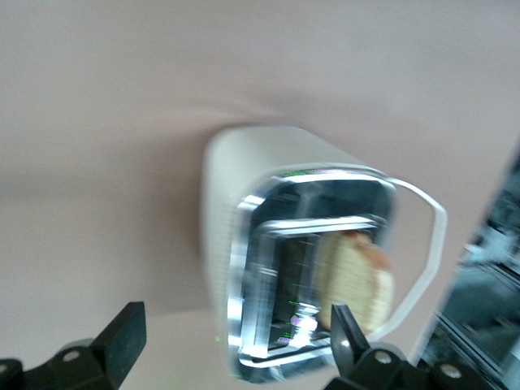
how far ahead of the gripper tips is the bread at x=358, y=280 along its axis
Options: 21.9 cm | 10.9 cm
10.9 cm
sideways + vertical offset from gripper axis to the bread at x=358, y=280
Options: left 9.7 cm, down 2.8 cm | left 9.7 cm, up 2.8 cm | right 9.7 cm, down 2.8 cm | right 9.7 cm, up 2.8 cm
right 9.7 cm, down 2.8 cm
